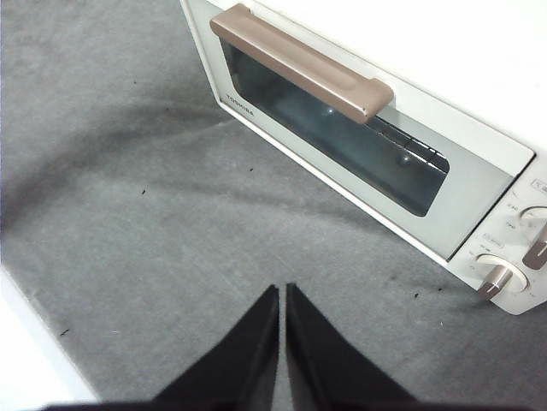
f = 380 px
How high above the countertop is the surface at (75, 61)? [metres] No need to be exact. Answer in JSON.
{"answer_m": 0.00}

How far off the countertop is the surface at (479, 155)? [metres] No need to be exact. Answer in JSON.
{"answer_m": 0.18}

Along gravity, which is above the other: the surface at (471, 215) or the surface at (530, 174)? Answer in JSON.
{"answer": "surface at (530, 174)"}

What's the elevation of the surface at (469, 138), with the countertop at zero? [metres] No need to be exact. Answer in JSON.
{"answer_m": 0.19}

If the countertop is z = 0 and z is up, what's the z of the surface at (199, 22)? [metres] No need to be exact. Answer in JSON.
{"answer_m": 0.15}

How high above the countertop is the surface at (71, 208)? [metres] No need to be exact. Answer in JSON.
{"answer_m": 0.00}

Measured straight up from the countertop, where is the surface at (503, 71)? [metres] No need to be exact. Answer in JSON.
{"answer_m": 0.21}

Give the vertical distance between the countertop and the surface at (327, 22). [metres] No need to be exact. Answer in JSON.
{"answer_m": 0.21}

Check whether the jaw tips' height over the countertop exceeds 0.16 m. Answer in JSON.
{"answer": true}

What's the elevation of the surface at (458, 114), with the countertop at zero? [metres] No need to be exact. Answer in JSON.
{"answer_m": 0.20}

